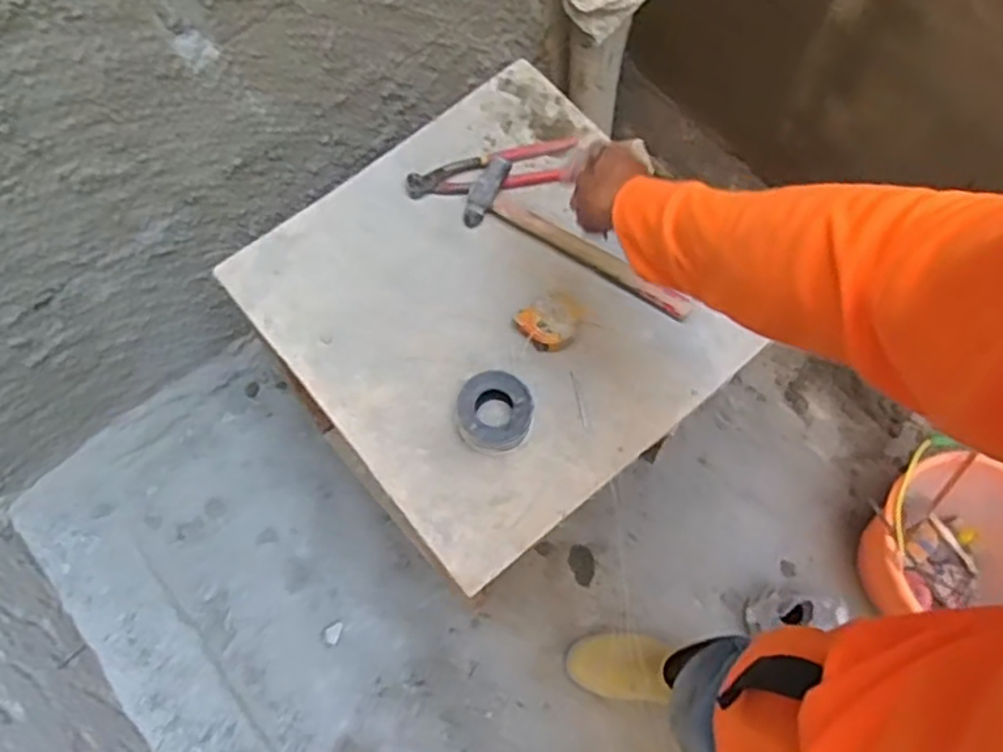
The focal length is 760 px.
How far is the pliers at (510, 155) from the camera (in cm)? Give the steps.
Edges: (407, 176), (572, 148)
Real size across the view: about 21.1 cm
Size in the image = sqrt((572 - 407)^2 + (176 - 148)^2) = 167 px
Depth = focal length * real size / size in the image = 760 * 21.1 / 167 = 96.0 cm
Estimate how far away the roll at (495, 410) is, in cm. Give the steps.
Edges: (494, 369), (494, 451)
Real size across the view: about 9.2 cm
Size in the image = 451 - 369 = 82 px
Depth = focal length * real size / size in the image = 760 * 9.2 / 82 = 85.3 cm
